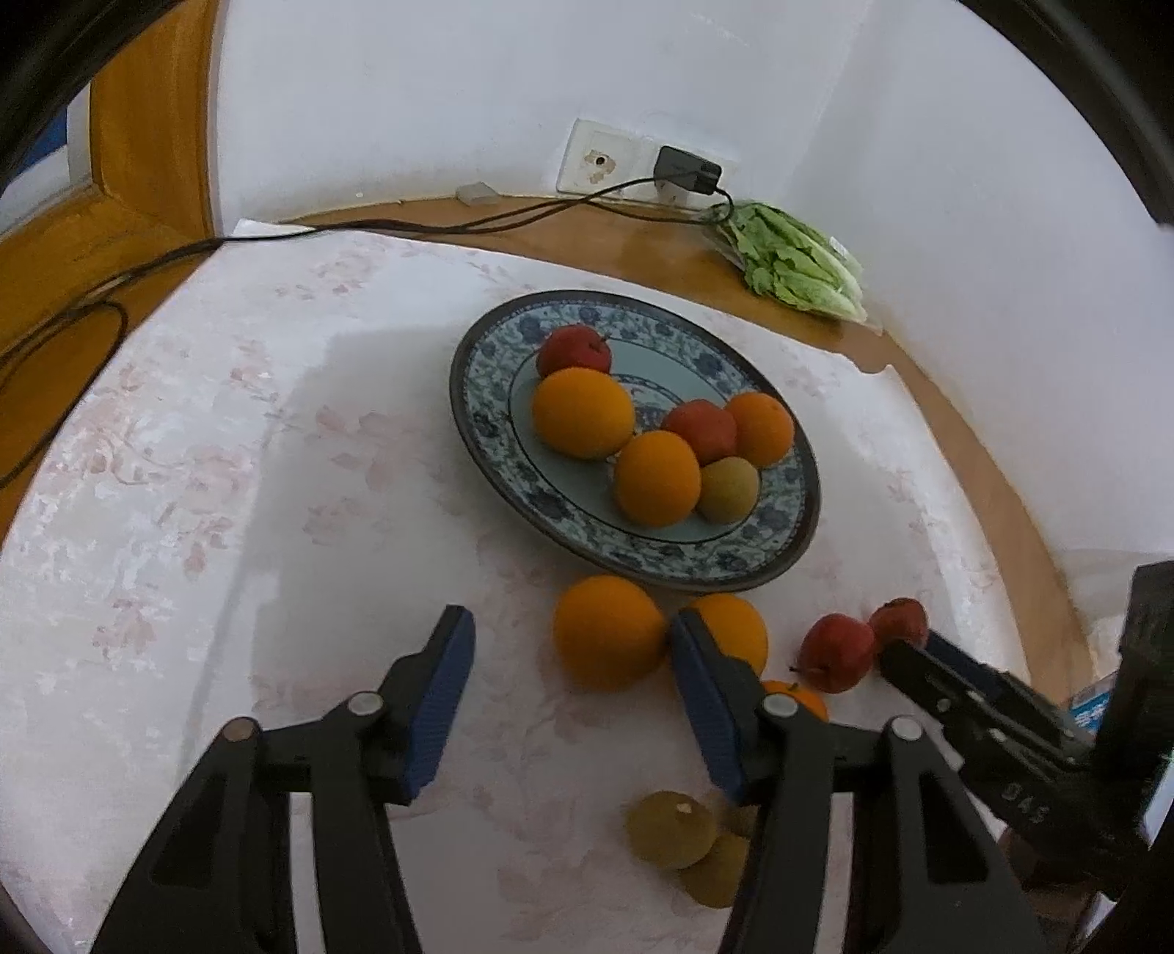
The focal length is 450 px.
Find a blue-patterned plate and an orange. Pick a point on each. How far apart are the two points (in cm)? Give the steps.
Blue-patterned plate: pixel (666, 362), depth: about 23.5 cm
Orange: pixel (609, 627), depth: about 11.7 cm
Difference across the image: about 11.7 cm
Depth difference = 23.5 - 11.7 = 11.8 cm
Total distance = sqrt(difference across the image^2 + depth difference^2) = sqrt(11.7^2 + 11.8^2) = 16.6 cm
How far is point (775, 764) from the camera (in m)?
0.063
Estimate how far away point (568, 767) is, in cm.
11.5
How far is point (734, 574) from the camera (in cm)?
15.4
